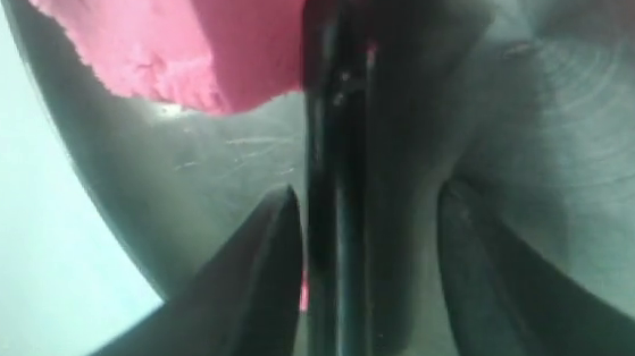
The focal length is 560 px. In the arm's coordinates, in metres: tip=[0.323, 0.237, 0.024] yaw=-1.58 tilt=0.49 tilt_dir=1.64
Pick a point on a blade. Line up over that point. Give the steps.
Blade: pixel (334, 204)
Spot straight below the gripper: (360, 265)
Error right in the picture ≈ -0.004 m
Error up in the picture ≈ 0.016 m
Picture right, in the arm's axes = (cos(yaw), sin(yaw)) = (cos(-1.58), sin(-1.58)) = (-0.009, -1.000)
Picture up, in the arm's axes = (-sin(yaw), cos(yaw)) = (1.000, -0.009)
Move = error right * picture right + error up * picture up = -0.004 * (-0.009, -1.000) + 0.016 * (1.000, -0.009) = (0.016, 0.004) m
Goal = tip + move = (0.323, 0.237) + (0.016, 0.004) = (0.339, 0.241) m
Length of the move = sqrt(0.016^2 + 0.004^2) = 0.016 m
Already lined up (within 0.02 m)? 0.016 < 0.02, so yes
